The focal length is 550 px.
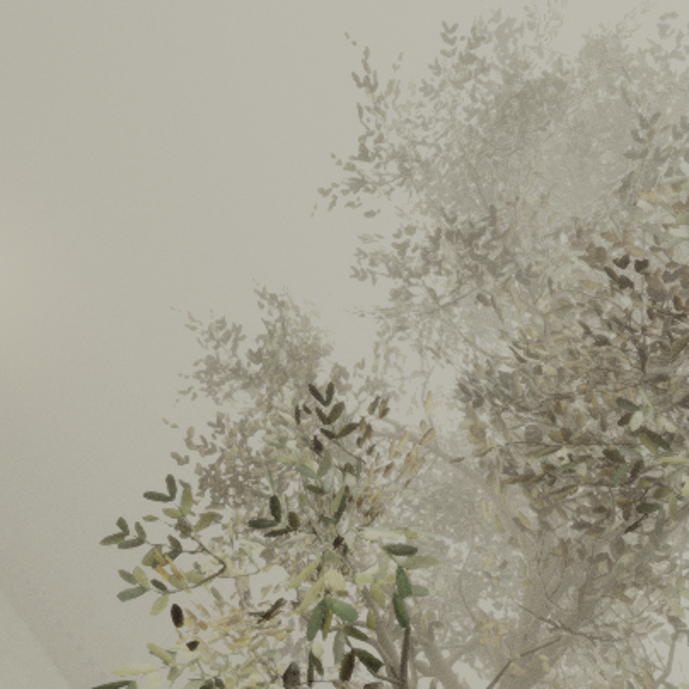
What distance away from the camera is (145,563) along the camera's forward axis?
12.5ft

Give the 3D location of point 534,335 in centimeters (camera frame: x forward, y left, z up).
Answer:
(436, -156, 7)

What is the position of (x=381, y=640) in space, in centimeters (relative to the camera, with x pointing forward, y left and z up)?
(606, -44, -338)

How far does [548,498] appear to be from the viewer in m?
5.20

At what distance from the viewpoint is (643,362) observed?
3497 mm

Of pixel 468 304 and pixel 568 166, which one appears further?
pixel 468 304

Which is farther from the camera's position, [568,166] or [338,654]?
[568,166]

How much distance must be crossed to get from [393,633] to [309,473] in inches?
184

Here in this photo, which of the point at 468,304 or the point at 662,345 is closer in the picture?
the point at 662,345

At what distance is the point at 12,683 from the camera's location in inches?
863

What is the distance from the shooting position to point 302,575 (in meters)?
2.38

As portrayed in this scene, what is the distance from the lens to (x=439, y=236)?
21.8 feet

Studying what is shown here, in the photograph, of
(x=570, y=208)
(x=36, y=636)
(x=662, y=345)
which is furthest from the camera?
(x=36, y=636)

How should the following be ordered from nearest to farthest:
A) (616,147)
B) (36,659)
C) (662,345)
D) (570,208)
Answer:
(662,345), (616,147), (570,208), (36,659)

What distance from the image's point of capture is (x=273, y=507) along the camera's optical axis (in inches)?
124

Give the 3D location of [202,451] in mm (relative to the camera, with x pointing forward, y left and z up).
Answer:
(7033, 1791, -1378)

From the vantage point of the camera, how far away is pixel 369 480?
12.0 ft

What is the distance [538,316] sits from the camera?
727 cm

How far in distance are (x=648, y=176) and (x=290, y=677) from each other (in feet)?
21.6
